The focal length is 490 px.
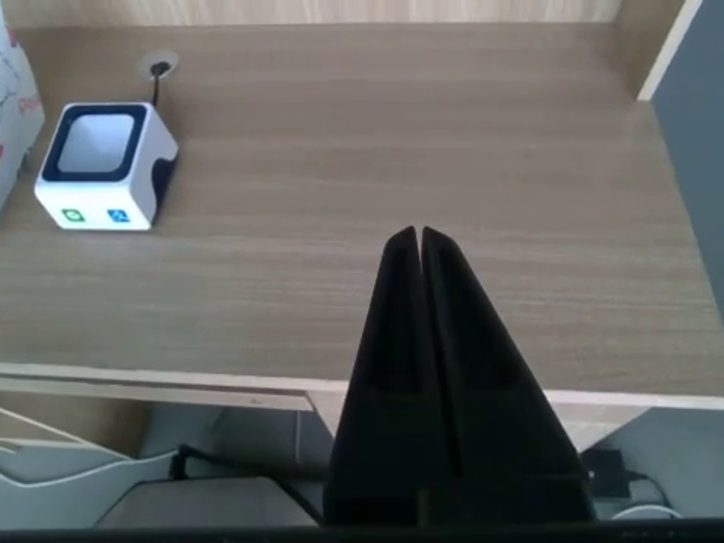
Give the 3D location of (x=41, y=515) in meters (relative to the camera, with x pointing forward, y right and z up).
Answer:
(1.001, -0.646, -0.493)

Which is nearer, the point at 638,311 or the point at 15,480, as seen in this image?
the point at 638,311

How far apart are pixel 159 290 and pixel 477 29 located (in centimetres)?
48.3

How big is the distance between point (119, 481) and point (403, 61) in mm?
979

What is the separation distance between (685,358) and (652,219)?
0.137 metres

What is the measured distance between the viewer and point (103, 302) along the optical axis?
43.6cm

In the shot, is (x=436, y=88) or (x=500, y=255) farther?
(x=436, y=88)

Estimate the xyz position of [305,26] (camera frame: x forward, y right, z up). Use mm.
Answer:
(625, -71, 315)

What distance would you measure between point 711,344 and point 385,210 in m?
0.293

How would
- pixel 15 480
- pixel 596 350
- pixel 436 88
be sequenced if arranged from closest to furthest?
pixel 596 350, pixel 436 88, pixel 15 480

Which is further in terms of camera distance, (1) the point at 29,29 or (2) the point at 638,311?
(1) the point at 29,29

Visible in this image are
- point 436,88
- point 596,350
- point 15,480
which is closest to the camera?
point 596,350

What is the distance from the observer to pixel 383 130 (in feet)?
1.718

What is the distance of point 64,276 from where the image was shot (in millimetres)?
452

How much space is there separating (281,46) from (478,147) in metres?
0.288

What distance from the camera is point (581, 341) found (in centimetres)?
39.4

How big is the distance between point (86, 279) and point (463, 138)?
391mm

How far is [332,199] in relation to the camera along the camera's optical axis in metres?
0.480

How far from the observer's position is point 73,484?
3.356 ft

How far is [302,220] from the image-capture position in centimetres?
46.8

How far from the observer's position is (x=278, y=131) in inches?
20.91

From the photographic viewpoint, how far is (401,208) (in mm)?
469

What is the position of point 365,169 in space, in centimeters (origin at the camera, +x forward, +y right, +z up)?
(49.7, 0.5, 10.4)
